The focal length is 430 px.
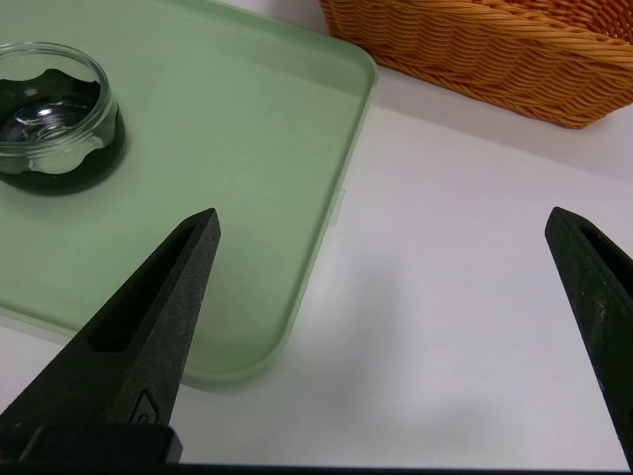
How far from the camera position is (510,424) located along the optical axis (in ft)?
0.707

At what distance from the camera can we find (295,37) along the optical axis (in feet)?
1.127

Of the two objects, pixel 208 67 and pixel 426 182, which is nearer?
pixel 426 182

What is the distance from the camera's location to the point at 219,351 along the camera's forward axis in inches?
8.74

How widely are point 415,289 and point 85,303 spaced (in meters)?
0.179

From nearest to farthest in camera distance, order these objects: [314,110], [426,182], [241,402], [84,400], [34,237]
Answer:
[84,400], [241,402], [34,237], [426,182], [314,110]

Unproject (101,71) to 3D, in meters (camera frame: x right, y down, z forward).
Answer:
(-0.117, -0.091, 0.241)

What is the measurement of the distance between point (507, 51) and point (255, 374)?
260 millimetres

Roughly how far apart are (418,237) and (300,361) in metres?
0.107

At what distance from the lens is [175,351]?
90 millimetres

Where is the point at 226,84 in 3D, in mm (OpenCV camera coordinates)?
(-65, -111, 316)

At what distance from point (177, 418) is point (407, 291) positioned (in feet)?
0.453

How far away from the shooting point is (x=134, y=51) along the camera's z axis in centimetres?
32.3

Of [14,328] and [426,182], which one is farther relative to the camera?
[426,182]

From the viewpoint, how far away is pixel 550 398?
224mm

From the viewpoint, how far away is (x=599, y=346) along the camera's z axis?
0.277ft

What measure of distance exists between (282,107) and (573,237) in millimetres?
247

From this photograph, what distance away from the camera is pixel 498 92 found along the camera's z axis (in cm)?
32.3

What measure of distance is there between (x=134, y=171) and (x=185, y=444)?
16.3 cm

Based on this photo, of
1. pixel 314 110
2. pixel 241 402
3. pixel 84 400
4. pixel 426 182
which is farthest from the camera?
pixel 314 110

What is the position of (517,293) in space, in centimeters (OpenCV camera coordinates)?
(12.3, 3.4, 25.4)

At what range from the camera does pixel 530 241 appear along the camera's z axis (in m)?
0.274
